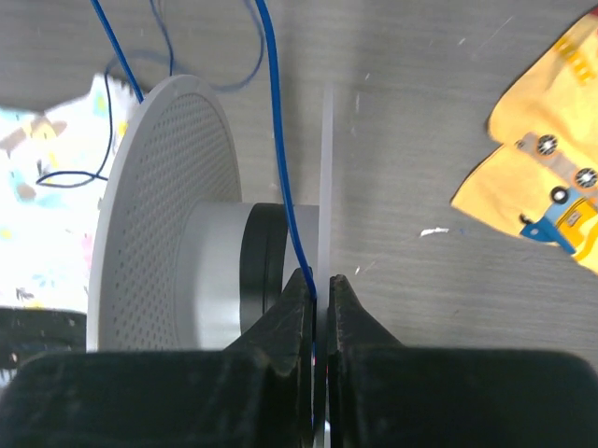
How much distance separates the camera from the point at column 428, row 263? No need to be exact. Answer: 417 millimetres.
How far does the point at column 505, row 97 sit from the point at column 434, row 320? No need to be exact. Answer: 241 millimetres.
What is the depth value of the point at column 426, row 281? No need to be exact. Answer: 425 millimetres.
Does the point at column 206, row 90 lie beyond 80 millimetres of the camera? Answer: Yes.
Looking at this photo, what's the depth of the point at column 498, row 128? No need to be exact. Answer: 361 millimetres.
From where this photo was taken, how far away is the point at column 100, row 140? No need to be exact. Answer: 392 millimetres.
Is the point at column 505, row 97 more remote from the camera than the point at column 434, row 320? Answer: No.
